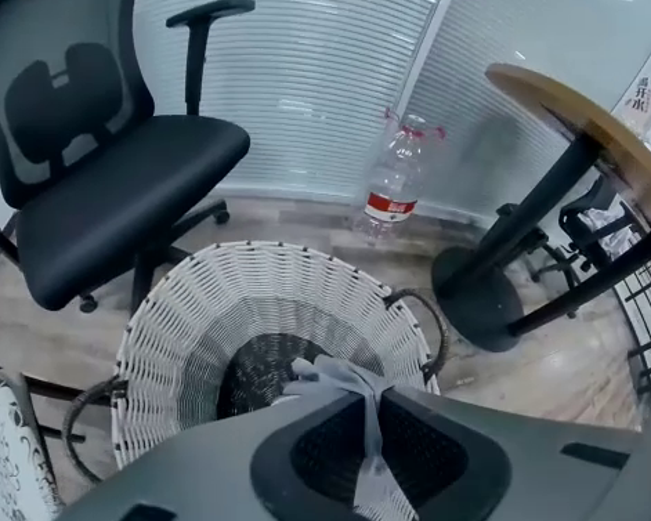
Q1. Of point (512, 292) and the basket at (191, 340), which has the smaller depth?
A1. The basket at (191, 340)

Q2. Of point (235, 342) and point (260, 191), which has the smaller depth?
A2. Point (235, 342)

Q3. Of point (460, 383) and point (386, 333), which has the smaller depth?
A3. Point (386, 333)

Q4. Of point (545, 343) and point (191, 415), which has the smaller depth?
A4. Point (191, 415)

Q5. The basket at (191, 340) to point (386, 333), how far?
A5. 314 millimetres

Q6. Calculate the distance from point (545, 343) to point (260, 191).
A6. 1637 millimetres

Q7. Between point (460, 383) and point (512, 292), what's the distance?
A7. 635 millimetres

